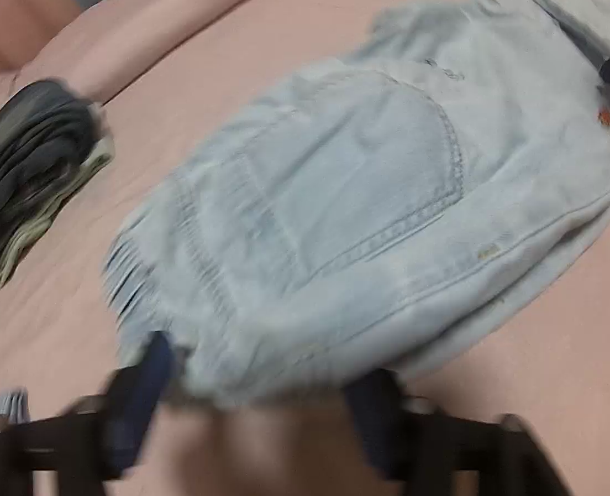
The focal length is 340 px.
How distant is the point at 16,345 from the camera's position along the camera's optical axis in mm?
190

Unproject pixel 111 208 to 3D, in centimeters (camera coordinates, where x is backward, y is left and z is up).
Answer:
(-23.1, 14.8, 3.2)

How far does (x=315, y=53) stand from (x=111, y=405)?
11.09 inches

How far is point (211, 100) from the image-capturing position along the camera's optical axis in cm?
26.5

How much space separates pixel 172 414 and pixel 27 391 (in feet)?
0.417

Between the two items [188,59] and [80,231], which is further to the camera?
[188,59]

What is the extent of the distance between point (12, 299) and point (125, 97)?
0.280m

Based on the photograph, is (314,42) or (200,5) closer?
(314,42)

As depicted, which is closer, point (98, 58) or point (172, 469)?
point (172, 469)

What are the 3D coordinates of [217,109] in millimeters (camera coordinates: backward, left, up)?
(-252, 68, 113)

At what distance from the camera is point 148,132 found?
274mm

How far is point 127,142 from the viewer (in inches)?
11.02

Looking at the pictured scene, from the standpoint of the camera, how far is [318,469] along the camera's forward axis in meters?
0.123

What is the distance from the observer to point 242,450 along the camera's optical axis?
0.445ft

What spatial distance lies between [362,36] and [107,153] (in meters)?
0.257

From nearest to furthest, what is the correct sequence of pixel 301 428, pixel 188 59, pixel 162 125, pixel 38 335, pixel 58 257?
pixel 301 428, pixel 38 335, pixel 58 257, pixel 162 125, pixel 188 59

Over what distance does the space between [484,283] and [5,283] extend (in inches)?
15.52

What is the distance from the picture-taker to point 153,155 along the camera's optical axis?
24.8 centimetres

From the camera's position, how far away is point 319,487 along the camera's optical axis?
11.9 cm

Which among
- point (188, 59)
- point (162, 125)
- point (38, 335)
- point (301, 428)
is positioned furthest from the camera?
point (188, 59)

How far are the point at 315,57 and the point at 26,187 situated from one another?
0.972 feet

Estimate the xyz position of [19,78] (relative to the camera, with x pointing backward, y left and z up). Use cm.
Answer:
(-57.4, 73.7, 46.8)

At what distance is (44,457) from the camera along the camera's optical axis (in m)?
0.055
